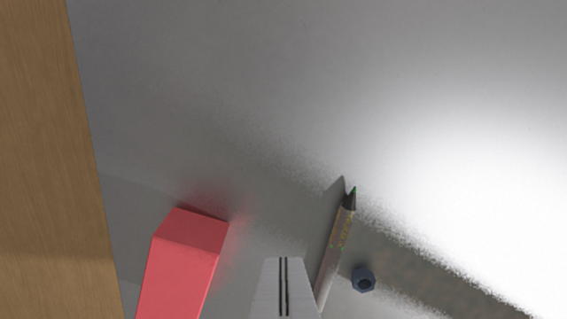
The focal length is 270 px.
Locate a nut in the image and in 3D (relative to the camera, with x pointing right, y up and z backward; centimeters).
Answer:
(364, 283), at (7.6, -11.7, -24.9)

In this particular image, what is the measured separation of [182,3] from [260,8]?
0.167 ft

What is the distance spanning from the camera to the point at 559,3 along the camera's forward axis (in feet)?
0.557

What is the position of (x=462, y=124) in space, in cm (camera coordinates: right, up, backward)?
(13.4, 2.6, -19.8)

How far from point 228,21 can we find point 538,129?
0.785ft

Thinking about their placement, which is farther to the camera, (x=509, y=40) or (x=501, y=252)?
(x=501, y=252)

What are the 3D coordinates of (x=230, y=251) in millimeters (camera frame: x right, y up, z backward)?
(-48, -83, -241)

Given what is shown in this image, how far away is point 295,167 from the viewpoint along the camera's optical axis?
21.2 centimetres

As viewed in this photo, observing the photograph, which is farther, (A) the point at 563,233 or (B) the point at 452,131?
(A) the point at 563,233

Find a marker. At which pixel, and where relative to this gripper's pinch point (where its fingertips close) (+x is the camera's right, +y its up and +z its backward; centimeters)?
(335,249), offset (4.4, -3.8, -12.3)

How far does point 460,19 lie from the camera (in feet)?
0.568

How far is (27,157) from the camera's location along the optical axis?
110.5 cm

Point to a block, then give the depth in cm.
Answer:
(180, 266), 19.5 cm

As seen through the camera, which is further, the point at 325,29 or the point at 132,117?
the point at 132,117

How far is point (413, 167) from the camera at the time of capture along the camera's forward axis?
0.211 metres

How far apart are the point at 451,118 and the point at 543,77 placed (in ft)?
0.212

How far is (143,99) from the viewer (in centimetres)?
19.3

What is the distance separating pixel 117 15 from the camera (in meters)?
0.173

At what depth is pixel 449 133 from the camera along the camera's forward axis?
0.201m

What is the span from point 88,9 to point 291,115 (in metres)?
0.149
